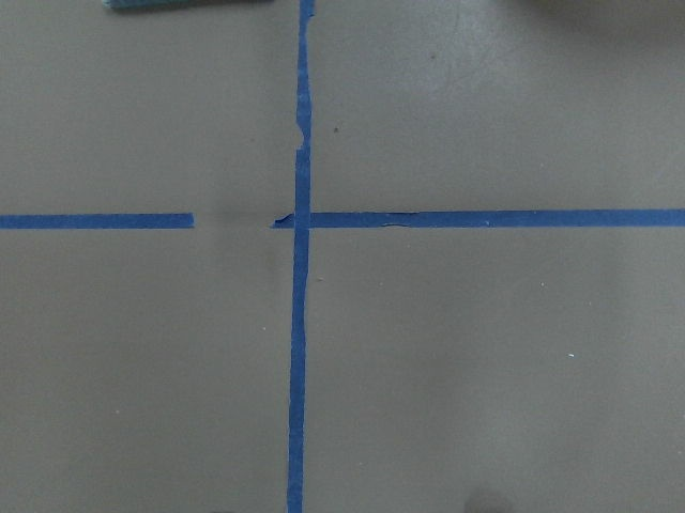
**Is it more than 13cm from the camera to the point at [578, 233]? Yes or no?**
Yes

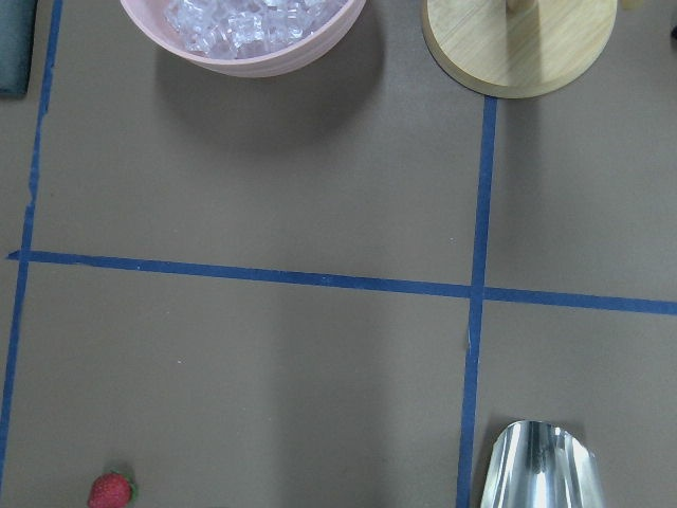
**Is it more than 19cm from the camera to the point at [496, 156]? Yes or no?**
Yes

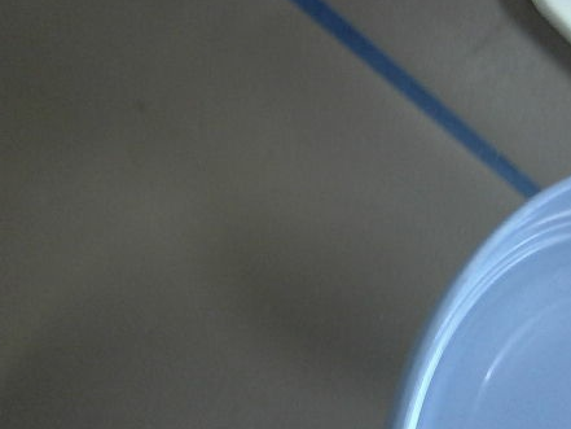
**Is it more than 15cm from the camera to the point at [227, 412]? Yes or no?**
Yes

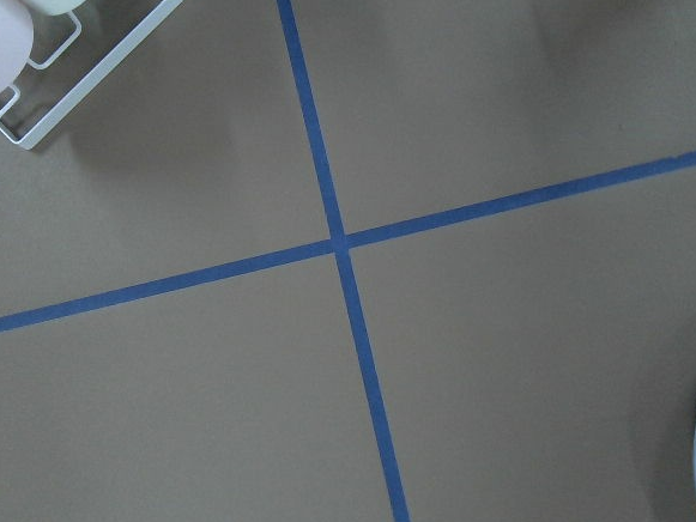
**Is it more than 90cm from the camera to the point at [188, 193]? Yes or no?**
No

